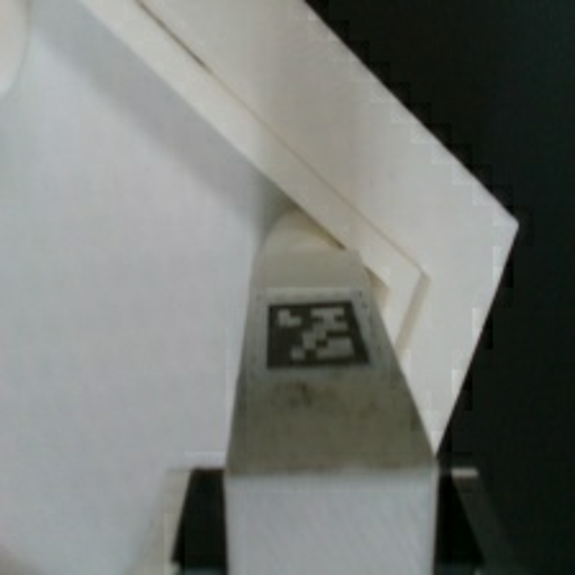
- What is the depth value of the spot at pixel (68, 106)?
- 13.3 cm
- How much distance lies between the spot at pixel (401, 34) and the spot at pixel (378, 204), point to point?
- 4.0 cm
- Between the spot at pixel (334, 50) and the spot at pixel (224, 80), how far is it?
- 3.1 cm
- What's the depth to the spot at pixel (129, 501)?
- 16.0 cm
- how far is the spot at pixel (129, 501) from the spot at pixel (178, 245) in real life
- 6.3 cm
- Compute the depth of the spot at pixel (334, 50) in camera coordinates.
- 11.2 cm
- What's the z-distance of the spot at pixel (178, 245) from the camera?
- 14.4 cm
